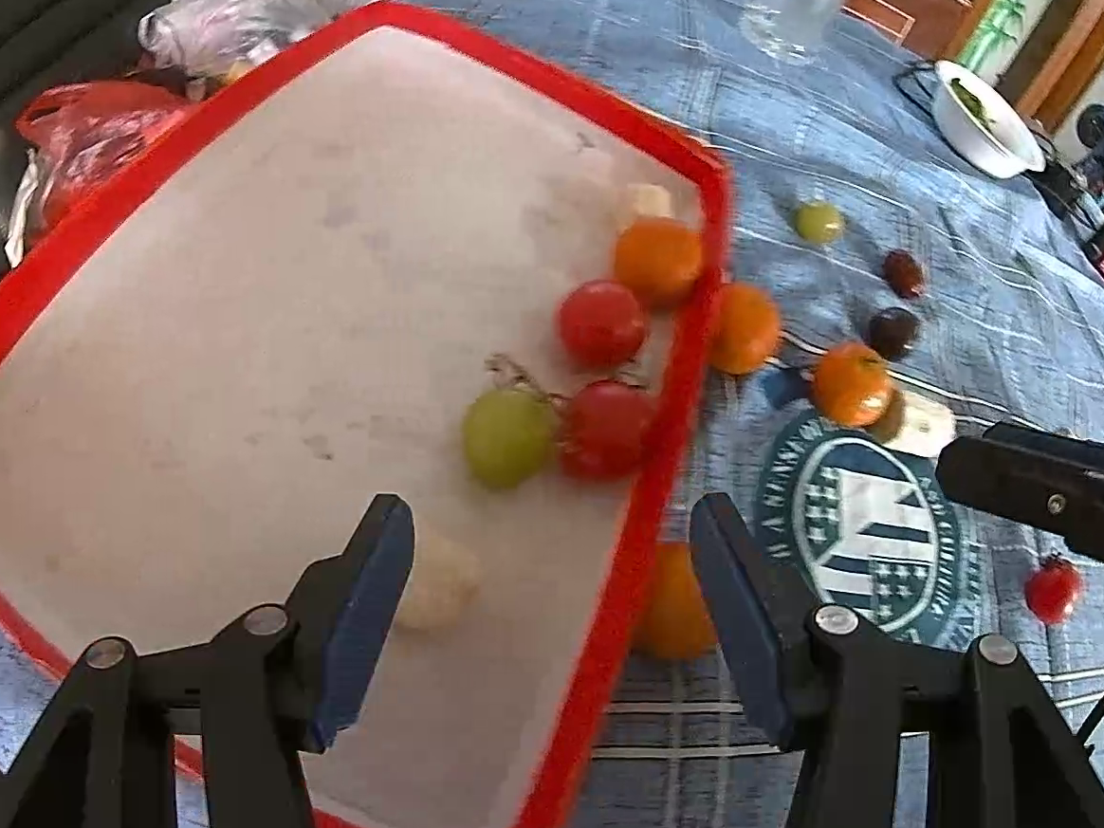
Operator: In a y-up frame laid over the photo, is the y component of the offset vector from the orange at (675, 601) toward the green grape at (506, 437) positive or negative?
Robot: Positive.
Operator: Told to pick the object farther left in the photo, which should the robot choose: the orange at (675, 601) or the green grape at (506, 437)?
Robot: The green grape.
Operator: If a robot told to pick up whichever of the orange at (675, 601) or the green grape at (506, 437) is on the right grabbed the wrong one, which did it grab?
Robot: The green grape.
